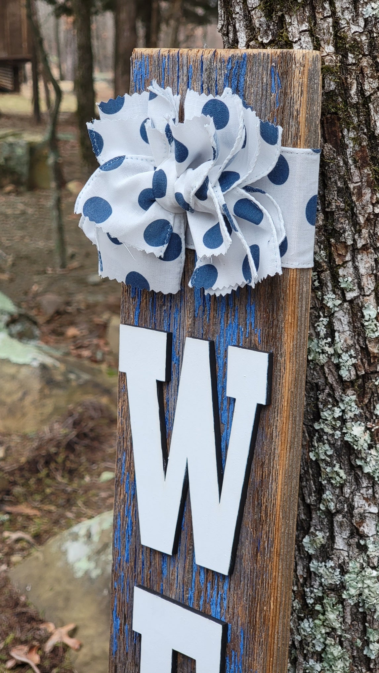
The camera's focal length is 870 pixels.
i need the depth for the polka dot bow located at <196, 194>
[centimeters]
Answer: 55.9cm
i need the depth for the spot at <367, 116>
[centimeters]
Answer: 58.8cm
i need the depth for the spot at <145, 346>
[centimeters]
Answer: 63.5cm
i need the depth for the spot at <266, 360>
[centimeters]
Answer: 57.4cm
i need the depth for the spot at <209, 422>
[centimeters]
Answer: 60.0cm
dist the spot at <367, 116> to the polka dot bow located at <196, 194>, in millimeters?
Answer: 132mm
